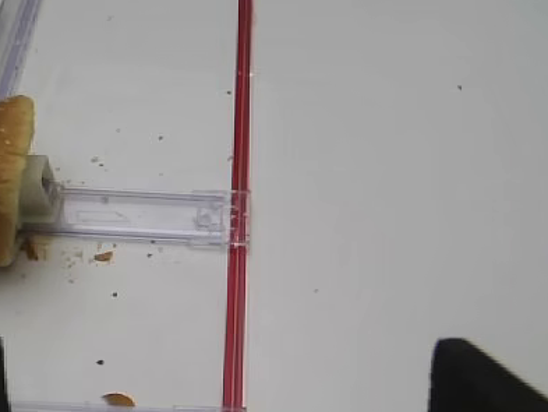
extra depth of point <393, 60> over point <80, 148>: 74mm
extra depth of point <386, 37> over point <338, 242>: 114mm
extra depth of point <279, 206> over point <251, 361>: 61mm
point <540, 312> z distance from camera: 393mm
point <338, 242> / point <540, 312> distance: 116mm
